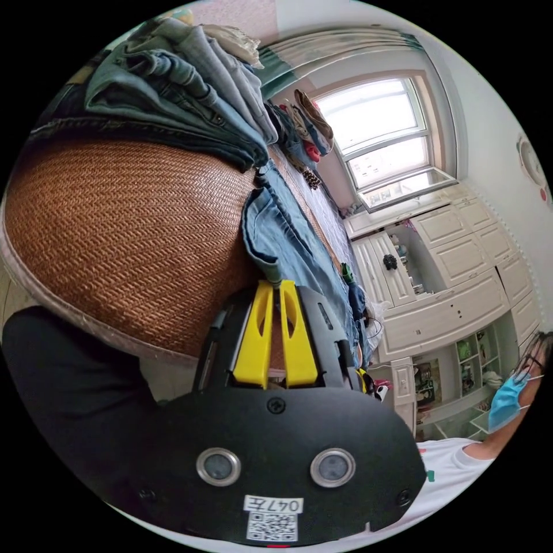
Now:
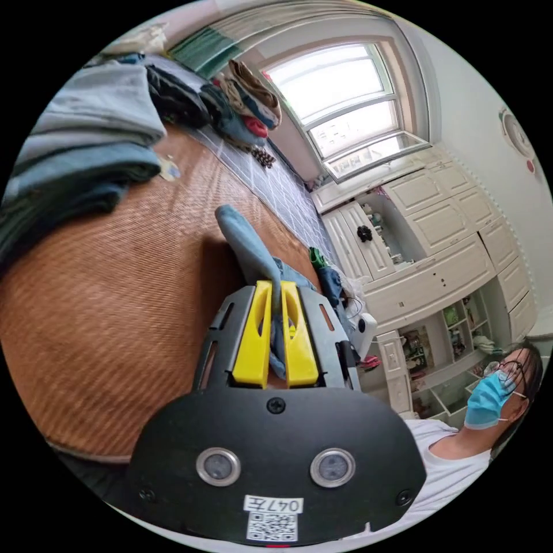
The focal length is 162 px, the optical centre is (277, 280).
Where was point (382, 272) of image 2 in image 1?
[403, 300]
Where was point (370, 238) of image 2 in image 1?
[394, 267]
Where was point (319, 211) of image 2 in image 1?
[350, 236]
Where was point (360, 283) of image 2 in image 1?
[381, 308]
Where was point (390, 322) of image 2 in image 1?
[406, 348]
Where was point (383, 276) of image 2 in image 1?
[403, 303]
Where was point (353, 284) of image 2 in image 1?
[375, 307]
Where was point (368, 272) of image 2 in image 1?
[390, 299]
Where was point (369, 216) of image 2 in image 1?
[396, 246]
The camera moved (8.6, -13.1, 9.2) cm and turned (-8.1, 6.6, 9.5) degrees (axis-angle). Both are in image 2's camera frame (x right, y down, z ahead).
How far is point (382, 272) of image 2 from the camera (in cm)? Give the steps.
In image 1: (403, 300)
Lens distortion: too large to triangulate
Depth ≈ 151.5 cm
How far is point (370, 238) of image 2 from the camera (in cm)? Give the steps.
In image 1: (394, 267)
Lens distortion: too large to triangulate
Depth ≈ 164.0 cm
